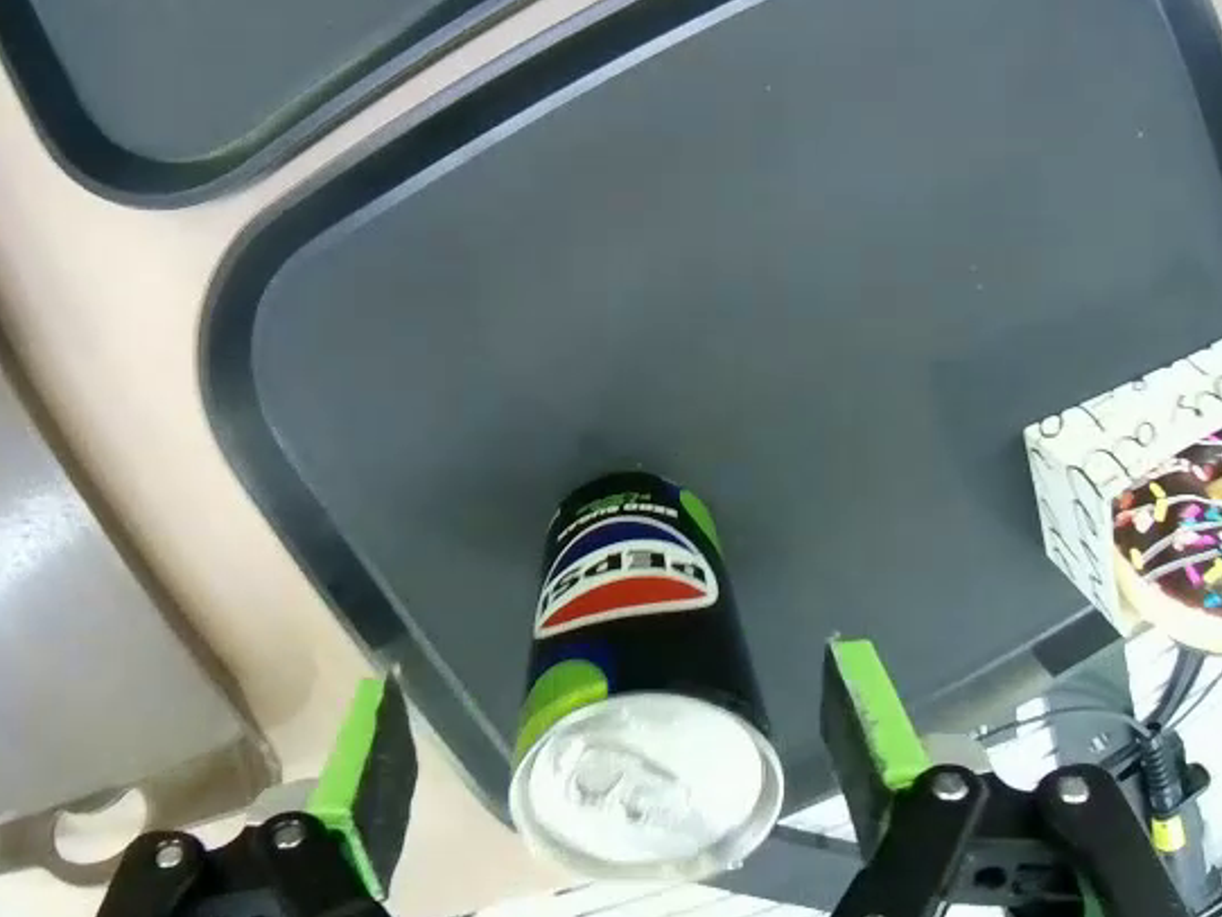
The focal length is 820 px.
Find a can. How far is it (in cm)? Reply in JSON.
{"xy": [649, 771], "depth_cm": 14.2}
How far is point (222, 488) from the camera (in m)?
0.255
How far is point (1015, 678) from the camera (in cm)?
26.5
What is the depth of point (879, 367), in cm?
22.9
